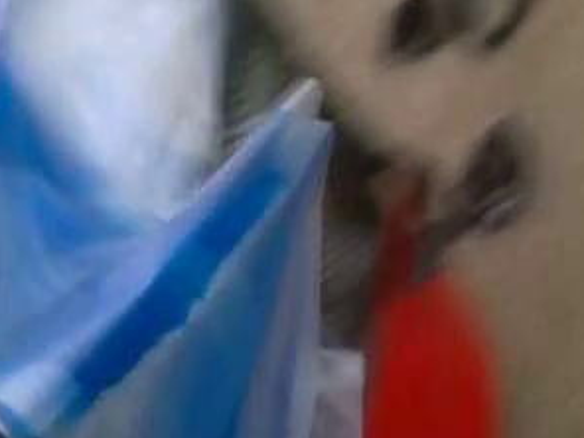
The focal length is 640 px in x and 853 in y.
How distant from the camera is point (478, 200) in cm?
41.4

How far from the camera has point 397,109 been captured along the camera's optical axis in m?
0.48

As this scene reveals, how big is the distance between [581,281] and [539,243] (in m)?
0.03

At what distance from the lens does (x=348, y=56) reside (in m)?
0.53

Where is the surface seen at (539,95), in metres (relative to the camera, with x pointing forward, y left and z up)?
(0.410, -0.164, 0.062)

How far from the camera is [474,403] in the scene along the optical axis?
36.7 centimetres

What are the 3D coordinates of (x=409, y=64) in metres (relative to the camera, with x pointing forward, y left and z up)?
(0.488, -0.090, 0.089)

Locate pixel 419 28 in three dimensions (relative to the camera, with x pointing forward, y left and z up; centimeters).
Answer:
(49.3, -9.9, 11.1)

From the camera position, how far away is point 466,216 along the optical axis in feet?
1.36

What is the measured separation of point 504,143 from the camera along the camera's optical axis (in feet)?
1.36

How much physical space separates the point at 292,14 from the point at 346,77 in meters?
0.10

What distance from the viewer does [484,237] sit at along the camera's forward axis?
40.3cm

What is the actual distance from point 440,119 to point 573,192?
0.11 meters

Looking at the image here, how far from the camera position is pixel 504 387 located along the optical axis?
0.36 metres

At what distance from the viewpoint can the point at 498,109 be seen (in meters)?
0.43
